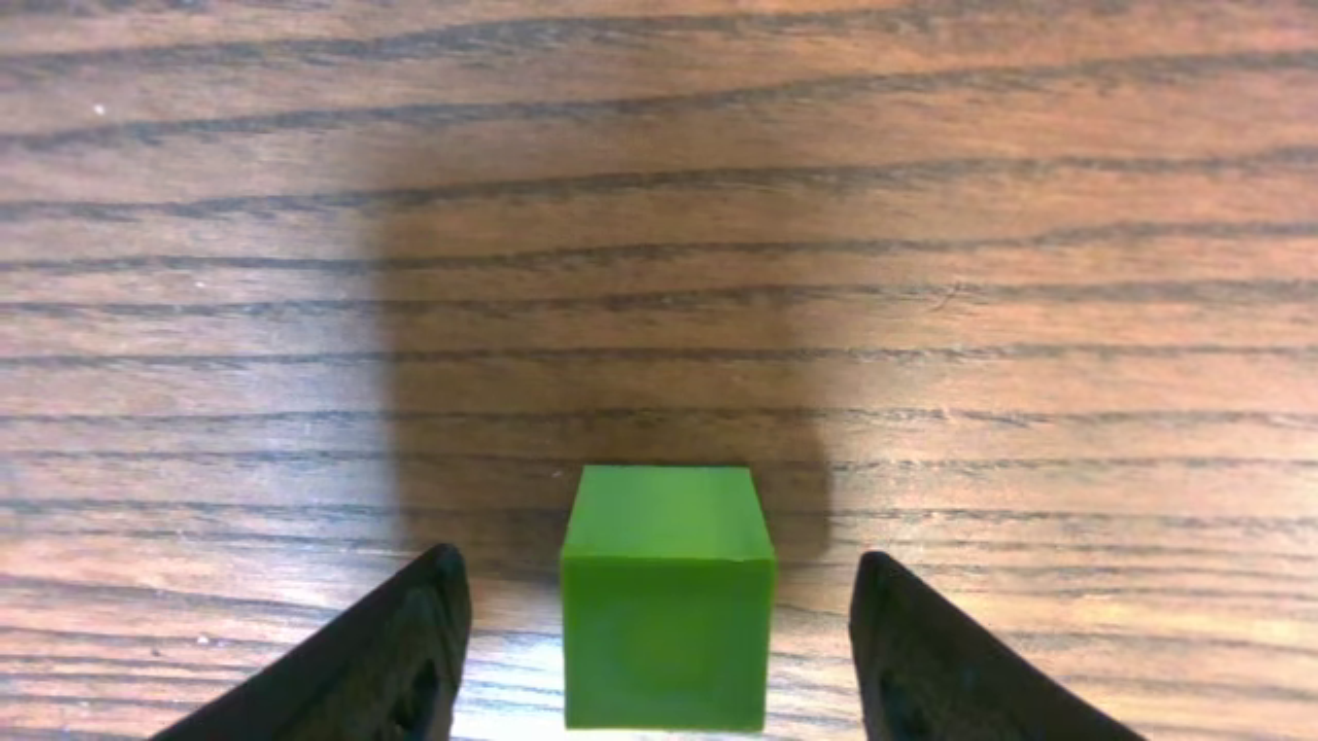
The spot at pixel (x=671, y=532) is one inch above the table.
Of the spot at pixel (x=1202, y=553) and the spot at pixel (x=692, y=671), the spot at pixel (x=692, y=671) is higher.
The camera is four inches above the table.
